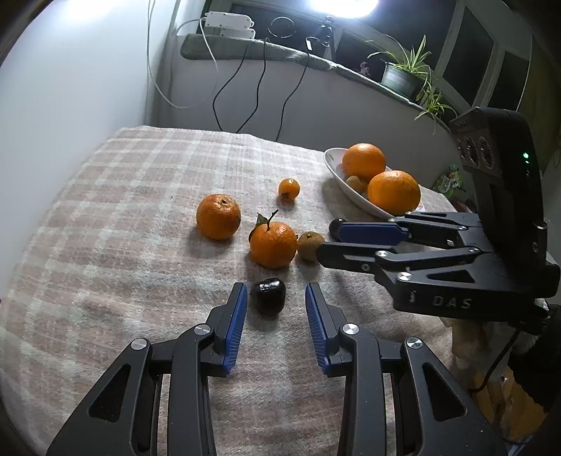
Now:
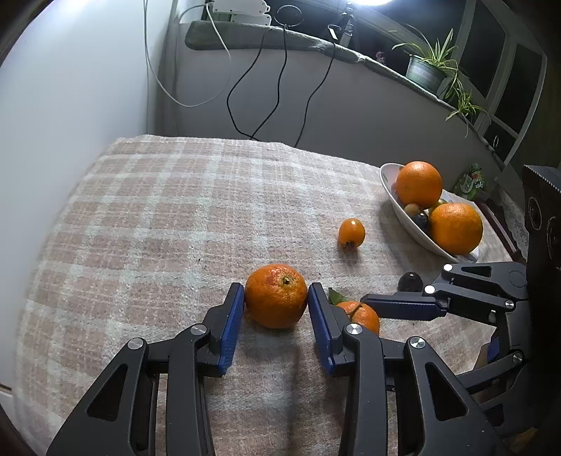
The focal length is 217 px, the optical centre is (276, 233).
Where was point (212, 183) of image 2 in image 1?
[189, 157]
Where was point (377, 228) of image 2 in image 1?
[318, 193]
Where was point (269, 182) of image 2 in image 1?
[232, 158]
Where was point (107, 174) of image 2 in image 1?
[114, 150]
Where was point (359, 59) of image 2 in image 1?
[331, 67]
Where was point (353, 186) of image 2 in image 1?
[304, 165]
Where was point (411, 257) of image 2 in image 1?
[349, 216]
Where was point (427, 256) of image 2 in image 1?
[367, 217]
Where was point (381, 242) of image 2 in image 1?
[320, 202]
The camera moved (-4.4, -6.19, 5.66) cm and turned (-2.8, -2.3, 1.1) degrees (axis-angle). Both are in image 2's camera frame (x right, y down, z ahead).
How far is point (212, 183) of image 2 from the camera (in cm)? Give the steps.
In image 1: (189, 157)
Lens distortion: too large to triangulate
Estimated depth: about 19.9 cm
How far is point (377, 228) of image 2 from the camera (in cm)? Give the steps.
In image 1: (318, 193)
Lens distortion: too large to triangulate
Estimated depth: about 21.5 cm
